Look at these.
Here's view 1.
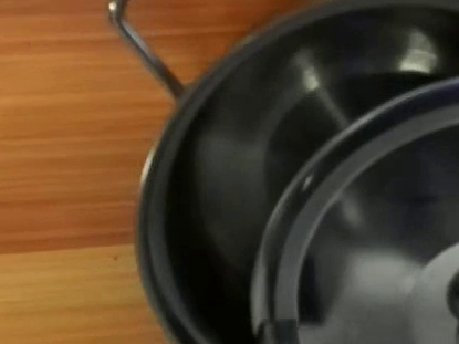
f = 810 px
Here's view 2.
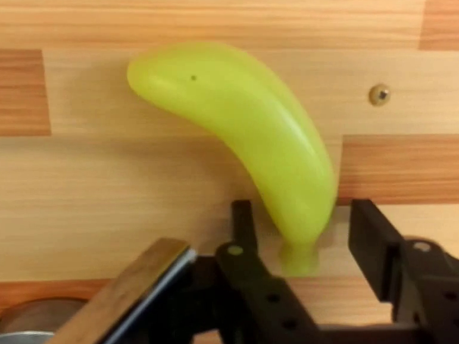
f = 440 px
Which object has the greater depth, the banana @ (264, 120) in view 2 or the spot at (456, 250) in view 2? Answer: spot at (456, 250) in view 2
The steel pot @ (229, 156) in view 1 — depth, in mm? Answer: 165
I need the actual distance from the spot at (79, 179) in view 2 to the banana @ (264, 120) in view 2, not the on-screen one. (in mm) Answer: 76
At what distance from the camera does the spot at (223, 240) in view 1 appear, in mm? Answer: 171
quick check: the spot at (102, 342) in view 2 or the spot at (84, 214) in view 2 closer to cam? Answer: spot at (102, 342) in view 2
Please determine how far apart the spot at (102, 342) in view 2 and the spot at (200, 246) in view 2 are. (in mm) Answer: 92
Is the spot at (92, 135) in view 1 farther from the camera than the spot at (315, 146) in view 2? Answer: Yes
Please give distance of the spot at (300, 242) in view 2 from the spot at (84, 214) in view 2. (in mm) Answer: 85
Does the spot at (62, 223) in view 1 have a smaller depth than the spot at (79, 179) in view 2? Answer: No
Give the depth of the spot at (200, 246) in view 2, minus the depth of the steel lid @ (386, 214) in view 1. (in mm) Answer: 33
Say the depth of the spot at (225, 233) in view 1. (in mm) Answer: 171
